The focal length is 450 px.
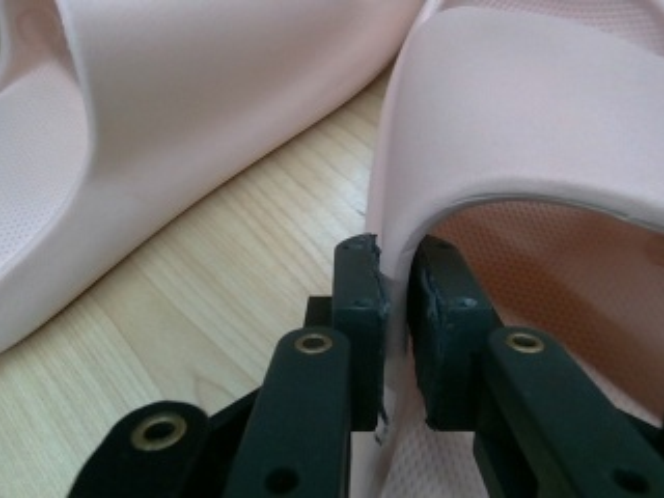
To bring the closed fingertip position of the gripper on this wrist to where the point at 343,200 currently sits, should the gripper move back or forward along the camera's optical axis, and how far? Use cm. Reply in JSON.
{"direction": "forward", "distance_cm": 5.7}

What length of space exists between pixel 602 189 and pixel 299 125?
123mm

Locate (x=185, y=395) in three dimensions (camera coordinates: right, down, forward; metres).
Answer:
(-0.049, 0.049, 0.154)

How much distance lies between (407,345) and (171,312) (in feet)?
0.336

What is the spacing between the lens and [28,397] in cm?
16.6

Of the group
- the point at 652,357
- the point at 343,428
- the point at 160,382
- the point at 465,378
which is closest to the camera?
the point at 343,428

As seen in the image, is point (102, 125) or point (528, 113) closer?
point (528, 113)

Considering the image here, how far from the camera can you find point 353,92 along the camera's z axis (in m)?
0.180

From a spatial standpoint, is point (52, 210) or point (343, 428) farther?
point (52, 210)

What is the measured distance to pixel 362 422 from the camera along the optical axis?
0.257ft

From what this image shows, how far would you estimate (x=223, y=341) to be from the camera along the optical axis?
15.8 cm

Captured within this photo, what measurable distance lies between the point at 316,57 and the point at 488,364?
0.420 ft

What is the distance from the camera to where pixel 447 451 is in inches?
4.40

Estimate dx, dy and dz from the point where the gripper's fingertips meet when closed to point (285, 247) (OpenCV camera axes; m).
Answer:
(-0.032, -0.007, 0.055)

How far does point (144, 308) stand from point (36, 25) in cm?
10.9

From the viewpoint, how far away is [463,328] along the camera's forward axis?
0.073 meters

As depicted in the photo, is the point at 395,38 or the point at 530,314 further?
the point at 395,38

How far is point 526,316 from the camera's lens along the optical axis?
129mm

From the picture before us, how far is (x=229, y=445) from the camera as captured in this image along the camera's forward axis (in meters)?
0.064

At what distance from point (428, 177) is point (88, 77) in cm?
9.8

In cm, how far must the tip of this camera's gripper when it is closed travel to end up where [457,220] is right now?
5.0

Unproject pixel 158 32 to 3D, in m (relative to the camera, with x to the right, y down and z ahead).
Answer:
(-0.048, -0.060, 0.128)

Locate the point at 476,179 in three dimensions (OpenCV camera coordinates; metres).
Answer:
(0.026, -0.012, 0.079)

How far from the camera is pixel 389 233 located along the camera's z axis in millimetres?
92

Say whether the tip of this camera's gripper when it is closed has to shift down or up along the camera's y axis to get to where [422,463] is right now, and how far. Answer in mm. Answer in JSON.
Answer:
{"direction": "down", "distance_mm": 48}

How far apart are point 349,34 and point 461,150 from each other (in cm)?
9.7

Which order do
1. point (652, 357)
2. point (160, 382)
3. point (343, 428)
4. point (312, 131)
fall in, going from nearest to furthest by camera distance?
point (343, 428), point (652, 357), point (160, 382), point (312, 131)
